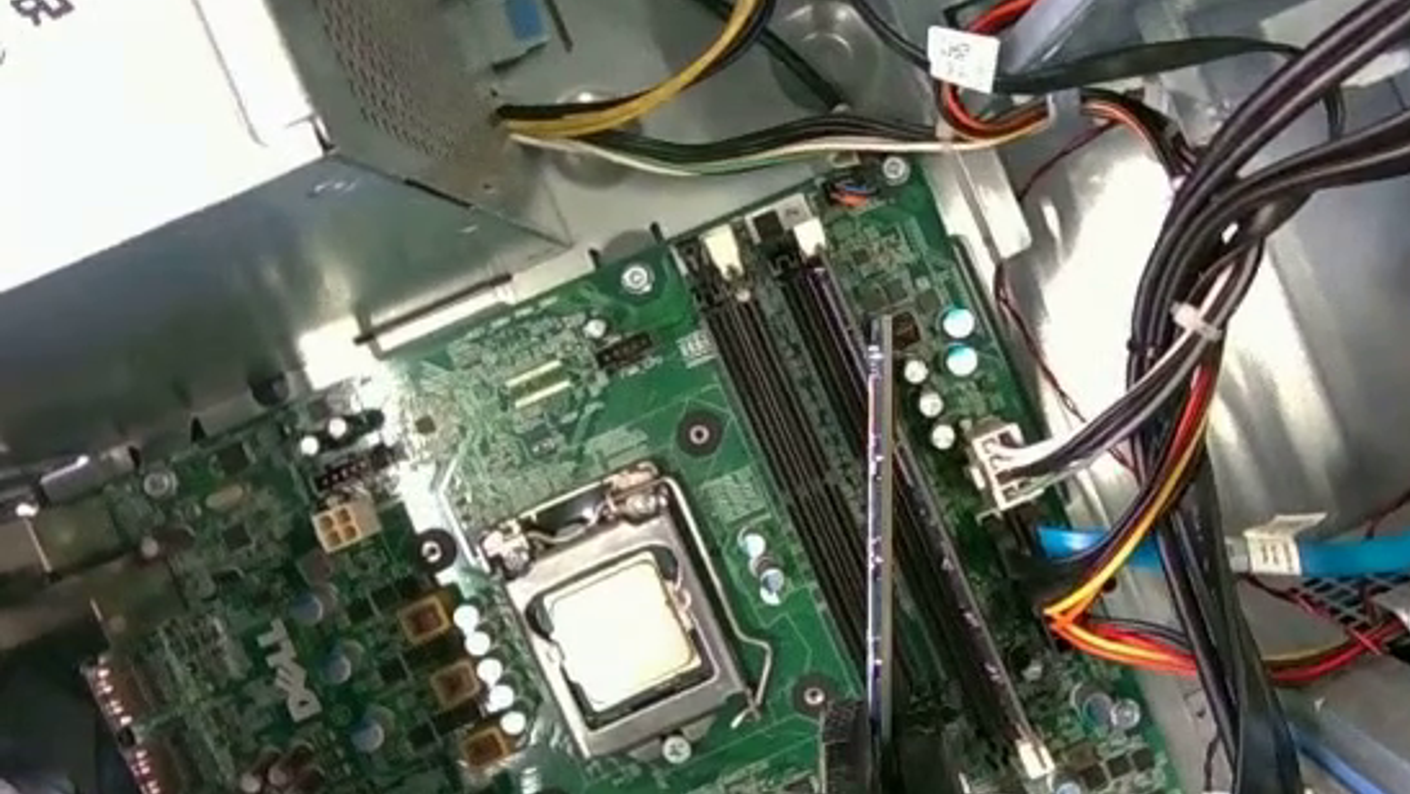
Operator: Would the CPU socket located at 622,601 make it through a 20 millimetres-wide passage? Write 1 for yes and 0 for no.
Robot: 0
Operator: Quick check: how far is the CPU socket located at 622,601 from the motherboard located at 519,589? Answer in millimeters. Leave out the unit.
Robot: 26
